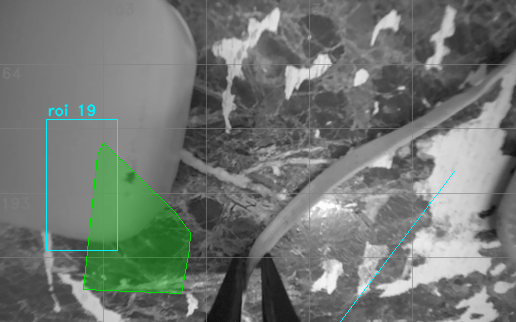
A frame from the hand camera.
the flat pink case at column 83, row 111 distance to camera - 4 cm
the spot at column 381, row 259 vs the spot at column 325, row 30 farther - The spot at column 381, row 259
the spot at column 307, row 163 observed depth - 8 cm
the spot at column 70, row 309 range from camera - 10 cm
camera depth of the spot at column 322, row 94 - 7 cm
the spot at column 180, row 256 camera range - 9 cm
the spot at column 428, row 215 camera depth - 10 cm
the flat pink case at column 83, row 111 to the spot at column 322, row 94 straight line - 8 cm
